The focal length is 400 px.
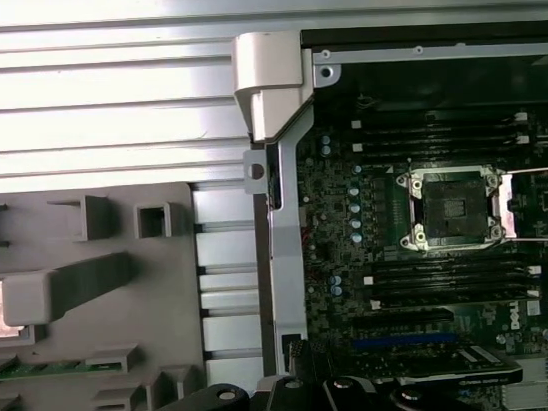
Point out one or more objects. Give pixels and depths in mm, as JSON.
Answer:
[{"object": "socket", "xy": [453, 207], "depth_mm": 351}]

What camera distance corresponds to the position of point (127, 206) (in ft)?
1.217

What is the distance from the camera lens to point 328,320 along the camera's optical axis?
35.2 cm

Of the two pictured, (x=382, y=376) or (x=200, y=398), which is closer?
(x=200, y=398)

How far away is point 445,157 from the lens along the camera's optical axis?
1.156 ft

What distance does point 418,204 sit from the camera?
1.152ft

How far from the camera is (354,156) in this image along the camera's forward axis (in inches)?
13.91

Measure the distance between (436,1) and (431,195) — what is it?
0.190 metres

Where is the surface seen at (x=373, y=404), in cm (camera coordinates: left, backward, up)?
(-2.5, -9.9, -5.0)

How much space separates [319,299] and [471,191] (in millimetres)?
168

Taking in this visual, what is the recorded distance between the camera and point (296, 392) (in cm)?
10.6

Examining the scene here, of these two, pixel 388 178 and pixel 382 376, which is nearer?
pixel 382 376

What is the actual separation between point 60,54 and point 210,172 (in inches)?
7.21

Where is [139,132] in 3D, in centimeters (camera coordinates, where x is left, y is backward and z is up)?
(12.7, -37.7, 6.9)

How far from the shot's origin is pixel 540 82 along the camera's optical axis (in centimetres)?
27.5

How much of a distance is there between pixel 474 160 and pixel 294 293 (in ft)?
0.794

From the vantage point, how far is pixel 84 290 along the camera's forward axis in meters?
0.285

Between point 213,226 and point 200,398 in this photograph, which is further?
point 213,226
